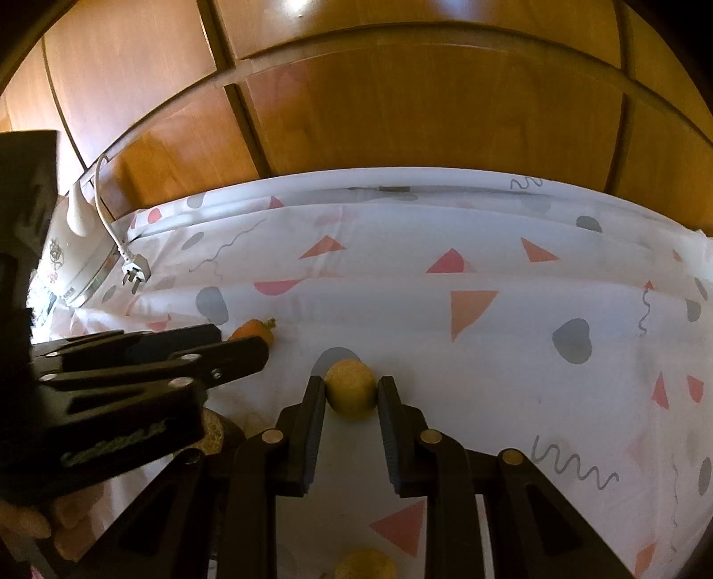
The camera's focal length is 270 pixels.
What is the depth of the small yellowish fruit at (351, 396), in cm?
12.6
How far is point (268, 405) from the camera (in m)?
0.135
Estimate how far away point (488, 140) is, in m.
0.184
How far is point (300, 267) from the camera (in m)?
0.193
